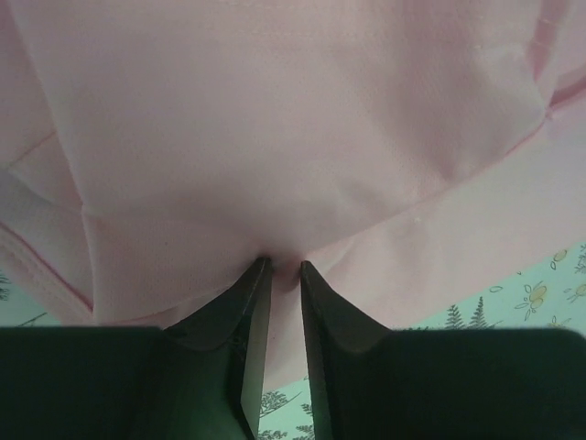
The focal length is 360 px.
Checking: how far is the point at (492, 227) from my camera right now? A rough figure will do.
Approx. 0.18 meters.
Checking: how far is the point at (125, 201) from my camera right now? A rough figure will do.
Approx. 0.12 meters.
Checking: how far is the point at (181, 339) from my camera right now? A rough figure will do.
Approx. 0.07 meters.
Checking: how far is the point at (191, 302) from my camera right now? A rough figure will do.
Approx. 0.14 meters.
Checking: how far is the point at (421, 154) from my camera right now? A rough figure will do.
Approx. 0.15 meters.
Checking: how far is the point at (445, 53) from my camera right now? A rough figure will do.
Approx. 0.13 meters.
